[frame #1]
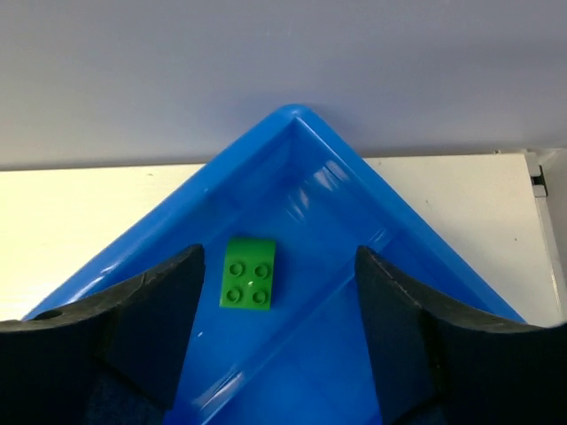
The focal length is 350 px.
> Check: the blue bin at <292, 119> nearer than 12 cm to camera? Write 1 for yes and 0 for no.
0
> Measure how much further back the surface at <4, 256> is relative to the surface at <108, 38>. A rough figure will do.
10 cm.
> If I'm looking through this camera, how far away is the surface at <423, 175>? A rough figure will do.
27 cm.
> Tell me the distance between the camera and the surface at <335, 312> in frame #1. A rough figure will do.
24 cm.
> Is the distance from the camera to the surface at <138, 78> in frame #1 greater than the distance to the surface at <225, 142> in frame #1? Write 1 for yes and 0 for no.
0
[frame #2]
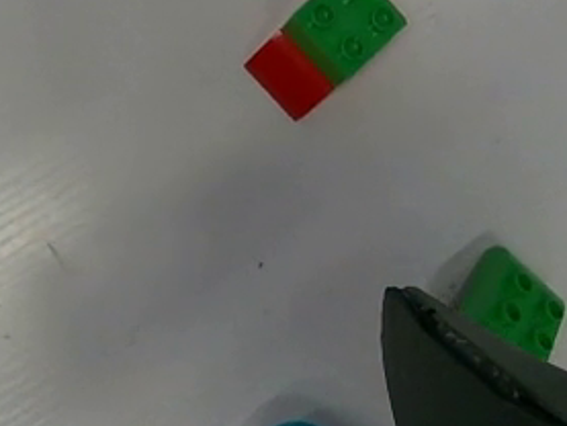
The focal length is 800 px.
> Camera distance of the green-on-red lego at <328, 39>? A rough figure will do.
29 cm.
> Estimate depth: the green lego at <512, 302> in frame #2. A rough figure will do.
31 cm.
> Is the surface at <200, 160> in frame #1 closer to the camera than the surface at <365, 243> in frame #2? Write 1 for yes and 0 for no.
1
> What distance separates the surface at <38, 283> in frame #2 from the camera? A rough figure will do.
31 cm.
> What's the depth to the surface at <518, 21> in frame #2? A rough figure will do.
35 cm.
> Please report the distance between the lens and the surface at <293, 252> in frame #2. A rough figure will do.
33 cm.
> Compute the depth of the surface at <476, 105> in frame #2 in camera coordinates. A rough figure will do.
35 cm.
